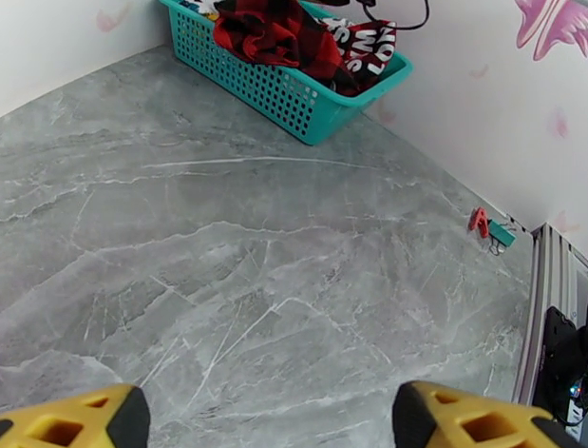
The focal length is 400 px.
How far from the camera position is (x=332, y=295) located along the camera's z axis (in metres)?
0.392

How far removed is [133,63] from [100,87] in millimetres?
86

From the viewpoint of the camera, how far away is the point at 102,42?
48.8cm

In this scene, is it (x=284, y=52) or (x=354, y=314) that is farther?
(x=284, y=52)

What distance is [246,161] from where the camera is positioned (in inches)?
18.63

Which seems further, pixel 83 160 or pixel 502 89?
pixel 502 89

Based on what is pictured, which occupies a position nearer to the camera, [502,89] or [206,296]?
[206,296]

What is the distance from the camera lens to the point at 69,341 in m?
0.274

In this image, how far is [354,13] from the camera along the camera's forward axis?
24.64 inches

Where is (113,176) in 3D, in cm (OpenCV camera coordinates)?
(-19.2, -4.9, 39.4)

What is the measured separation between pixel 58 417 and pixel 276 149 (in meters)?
0.461

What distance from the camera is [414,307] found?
0.413 m

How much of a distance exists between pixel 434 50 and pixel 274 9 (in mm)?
305

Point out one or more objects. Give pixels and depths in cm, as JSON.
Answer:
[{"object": "teal basket", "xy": [283, 94], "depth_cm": 48.8}, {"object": "table", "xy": [188, 242], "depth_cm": 37.7}]

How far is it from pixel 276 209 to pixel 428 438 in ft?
1.235

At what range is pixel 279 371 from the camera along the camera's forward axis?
1.059 ft

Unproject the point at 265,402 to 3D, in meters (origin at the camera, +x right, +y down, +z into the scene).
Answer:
(-0.022, 0.145, 0.301)

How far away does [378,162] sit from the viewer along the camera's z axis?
56.0 centimetres
